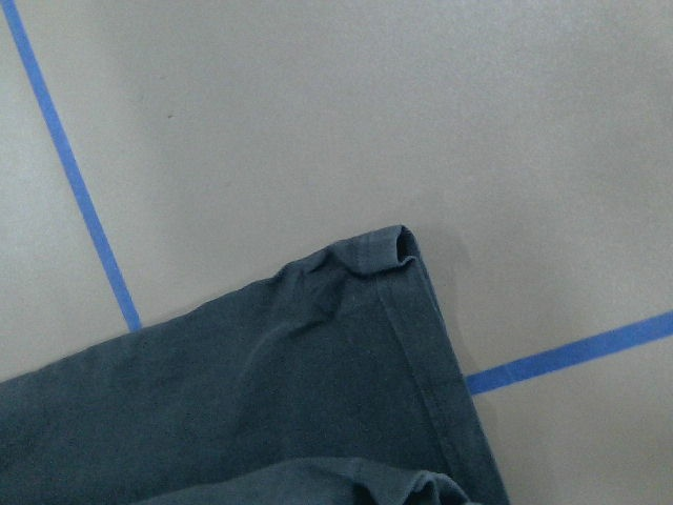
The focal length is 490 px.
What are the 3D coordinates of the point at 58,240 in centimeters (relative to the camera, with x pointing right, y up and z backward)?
(-16.8, 0.6, -29.3)

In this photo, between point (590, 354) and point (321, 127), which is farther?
point (321, 127)

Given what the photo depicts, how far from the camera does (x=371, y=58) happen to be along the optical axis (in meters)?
0.231

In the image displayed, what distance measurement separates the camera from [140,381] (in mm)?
271

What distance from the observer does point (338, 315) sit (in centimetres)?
23.9

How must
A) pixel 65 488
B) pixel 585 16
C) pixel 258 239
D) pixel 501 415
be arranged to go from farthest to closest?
pixel 65 488 → pixel 258 239 → pixel 501 415 → pixel 585 16

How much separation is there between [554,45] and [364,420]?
7.55 inches

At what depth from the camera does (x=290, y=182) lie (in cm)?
24.7

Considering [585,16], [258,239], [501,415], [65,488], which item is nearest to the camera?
[585,16]

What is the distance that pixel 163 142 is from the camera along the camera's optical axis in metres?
0.266

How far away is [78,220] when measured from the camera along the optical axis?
28.7cm

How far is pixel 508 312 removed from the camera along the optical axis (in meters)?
0.222

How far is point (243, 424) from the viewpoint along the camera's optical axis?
257mm

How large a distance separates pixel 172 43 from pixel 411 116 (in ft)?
0.445

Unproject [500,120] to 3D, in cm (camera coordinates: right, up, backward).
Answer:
(7.2, 5.8, -21.7)

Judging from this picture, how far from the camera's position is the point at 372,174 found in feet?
0.771

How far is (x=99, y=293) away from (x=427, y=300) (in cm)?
19.2

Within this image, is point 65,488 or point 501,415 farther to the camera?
point 65,488

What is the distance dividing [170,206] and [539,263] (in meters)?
0.192

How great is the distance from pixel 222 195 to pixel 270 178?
29 mm

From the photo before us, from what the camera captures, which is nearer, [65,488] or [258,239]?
[258,239]

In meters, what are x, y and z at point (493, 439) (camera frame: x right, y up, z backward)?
(0.073, -0.088, -0.228)

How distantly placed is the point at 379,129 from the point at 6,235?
0.243 m
